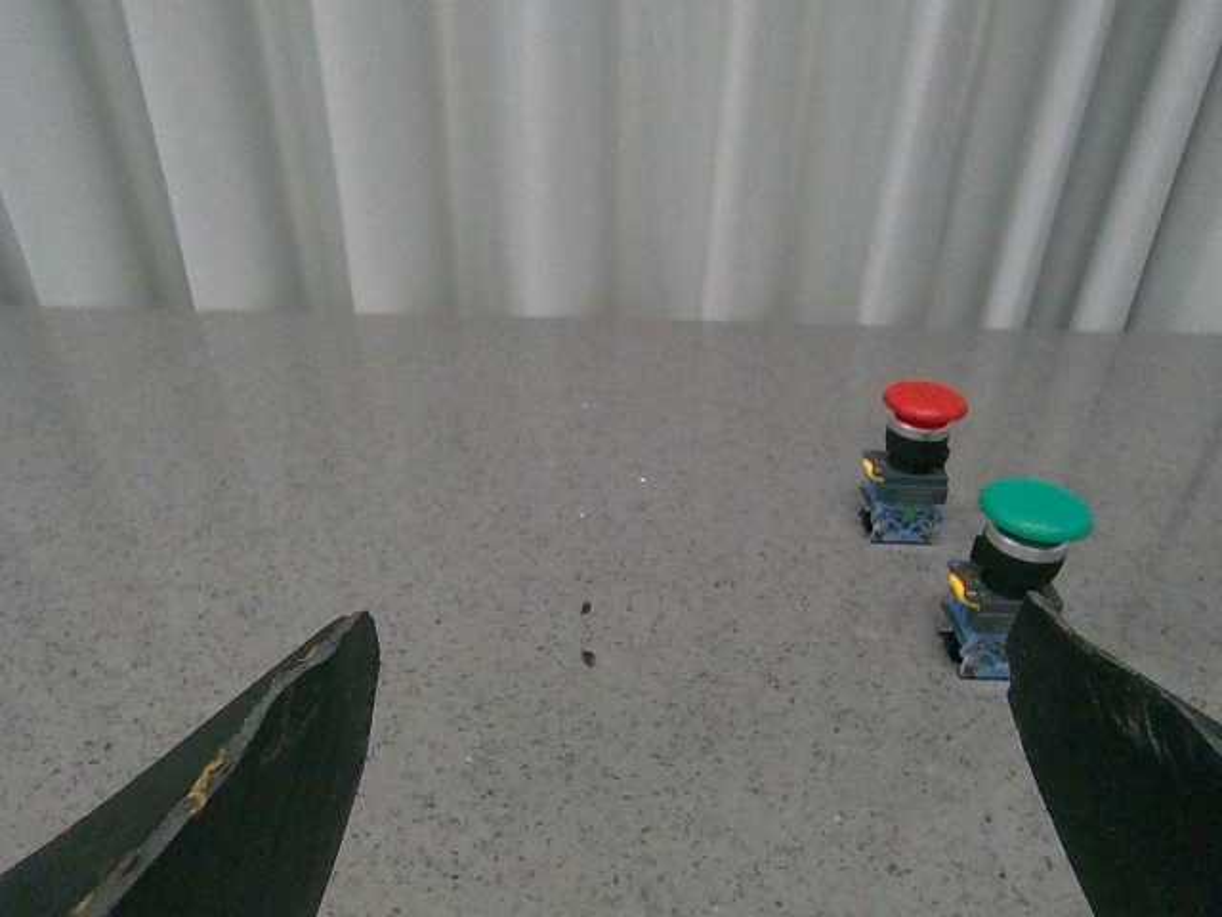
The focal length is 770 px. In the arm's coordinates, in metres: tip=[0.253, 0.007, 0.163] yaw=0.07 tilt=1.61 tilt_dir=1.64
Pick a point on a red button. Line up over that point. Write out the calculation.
Red button: pixel (913, 459)
Spot straight below the gripper: below the image
Error right in the image: about 0.139 m
Error up in the image: about 0.245 m
Image right, in the arm's axes = (cos(yaw), sin(yaw)) = (cos(0.07), sin(0.07)) = (0.998, 0.070)
Image up, in the arm's axes = (-sin(yaw), cos(yaw)) = (-0.070, 0.998)
Move = error right * image right + error up * image up = 0.139 * (0.998, 0.070) + 0.245 * (-0.070, 0.998) = (0.122, 0.254) m
Goal = tip + move = (0.253, 0.007) + (0.122, 0.254) = (0.375, 0.261) m
Length of the move = sqrt(0.122^2 + 0.254^2) = 0.282 m
Lined up already (within 0.02 m)? 0.282 >= 0.02, so no
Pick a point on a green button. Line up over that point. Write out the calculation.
Green button: pixel (1011, 574)
Spot straight below the gripper: below the image
Error right in the image: about 0.142 m
Error up in the image: about 0.148 m
Image right, in the arm's axes = (cos(yaw), sin(yaw)) = (cos(0.07), sin(0.07)) = (0.998, 0.070)
Image up, in the arm's axes = (-sin(yaw), cos(yaw)) = (-0.070, 0.998)
Move = error right * image right + error up * image up = 0.142 * (0.998, 0.070) + 0.148 * (-0.070, 0.998) = (0.131, 0.158) m
Goal = tip + move = (0.253, 0.007) + (0.131, 0.158) = (0.384, 0.165) m
Length of the move = sqrt(0.131^2 + 0.158^2) = 0.205 m
Lined up already (within 0.02 m)? 0.205 >= 0.02, so no
